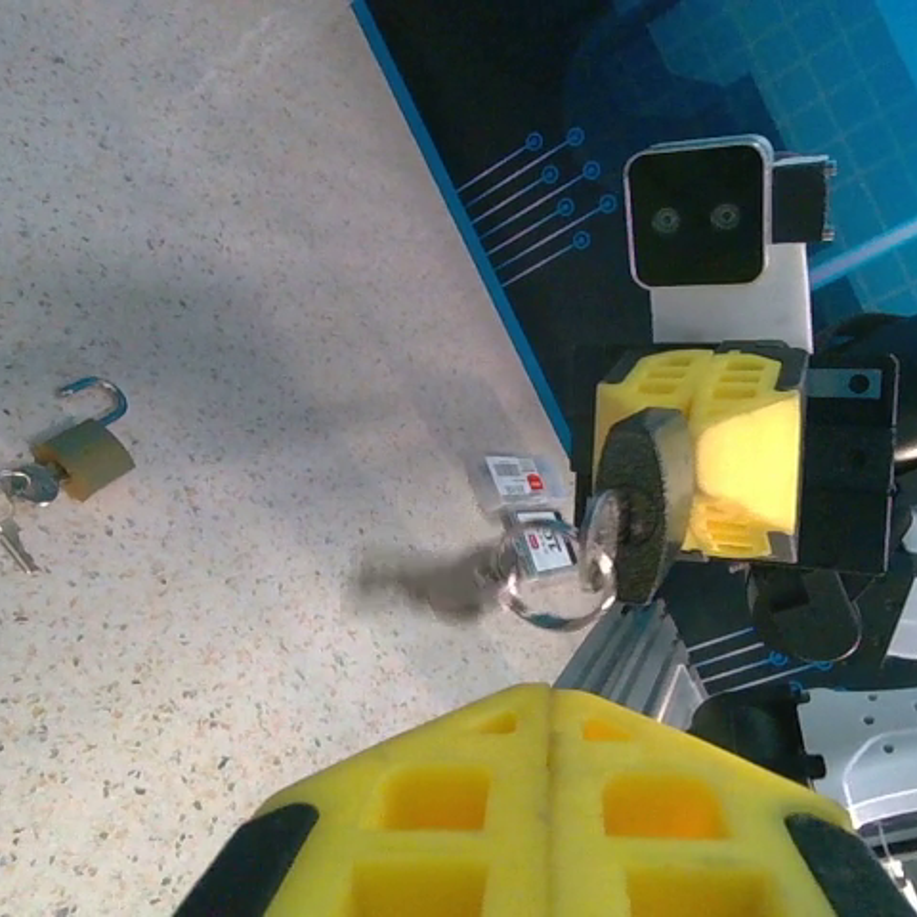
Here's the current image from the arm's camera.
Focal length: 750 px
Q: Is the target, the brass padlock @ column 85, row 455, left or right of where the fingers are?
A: left
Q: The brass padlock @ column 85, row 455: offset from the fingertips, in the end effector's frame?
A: Left 0.168 m; down 0.048 m; forward 0.167 m.
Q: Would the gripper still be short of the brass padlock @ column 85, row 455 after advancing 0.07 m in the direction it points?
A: Yes.
